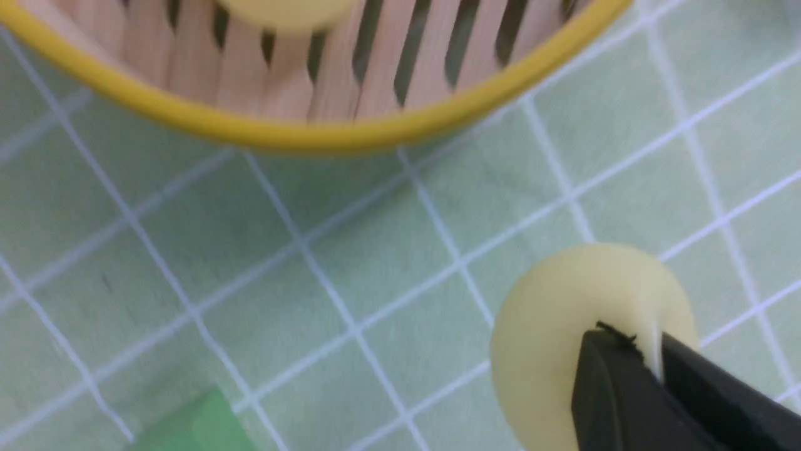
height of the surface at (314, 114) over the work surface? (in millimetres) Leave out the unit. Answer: 27
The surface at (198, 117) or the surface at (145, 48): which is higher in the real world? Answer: surface at (198, 117)
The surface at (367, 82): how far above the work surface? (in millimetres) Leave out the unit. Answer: 26
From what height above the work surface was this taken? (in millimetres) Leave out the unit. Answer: 209
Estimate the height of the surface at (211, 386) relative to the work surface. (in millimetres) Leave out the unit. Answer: 0
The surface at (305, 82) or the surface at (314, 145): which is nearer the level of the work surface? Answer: surface at (305, 82)
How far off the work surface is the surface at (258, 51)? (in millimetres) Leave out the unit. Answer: 28
